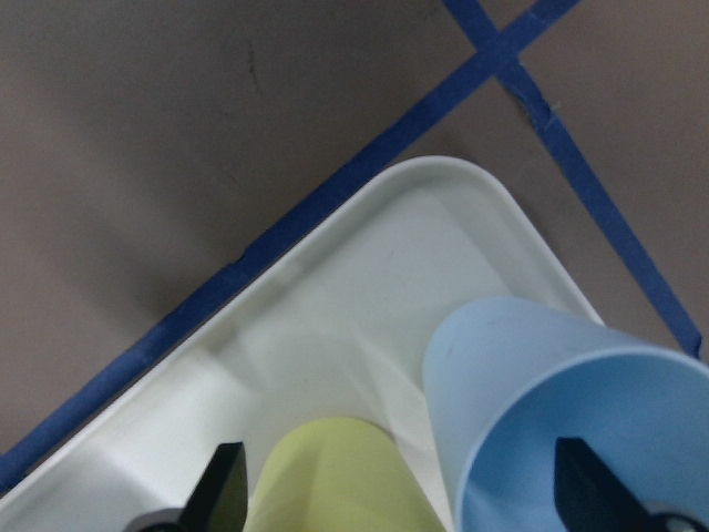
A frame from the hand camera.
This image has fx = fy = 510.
Operator: The pale blue cup is the target. How far do I shift sideways and vertically to align?
Options: right 0.028 m, then down 0.036 m | right 0.028 m, then up 0.036 m | left 0.028 m, then down 0.036 m | left 0.028 m, then up 0.036 m
Robot: right 0.028 m, then up 0.036 m
Operator: From this vantage point, how far off is the pale blue cup?
Options: 0.124 m | 0.207 m
Robot: 0.124 m
